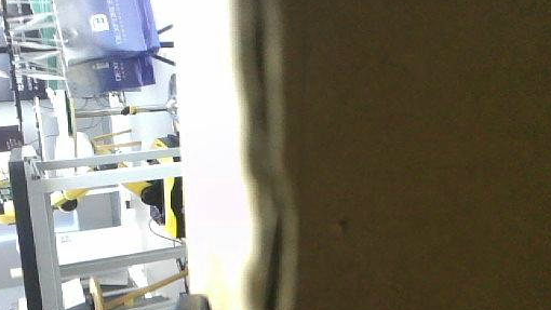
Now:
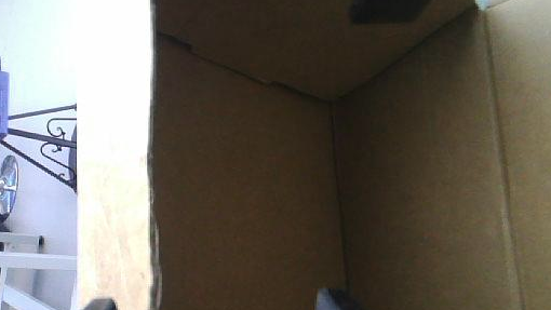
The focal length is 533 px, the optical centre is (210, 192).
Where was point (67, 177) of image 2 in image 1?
hidden
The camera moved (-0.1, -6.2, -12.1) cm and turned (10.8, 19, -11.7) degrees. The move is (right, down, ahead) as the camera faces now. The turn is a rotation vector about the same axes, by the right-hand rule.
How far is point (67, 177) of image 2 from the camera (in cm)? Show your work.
Match in image 1: hidden, so can't triangulate
Estimated depth ≈ 313.8 cm
